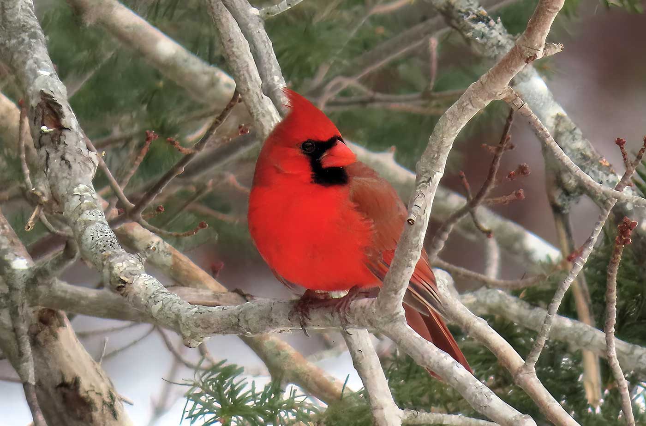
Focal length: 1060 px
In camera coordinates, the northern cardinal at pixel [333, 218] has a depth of 62cm.
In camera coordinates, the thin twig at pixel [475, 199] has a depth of 70cm.
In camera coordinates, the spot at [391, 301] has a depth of 54cm.
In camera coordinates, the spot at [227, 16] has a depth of 76cm.
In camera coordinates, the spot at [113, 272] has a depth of 55cm.
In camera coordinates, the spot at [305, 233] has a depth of 61cm.
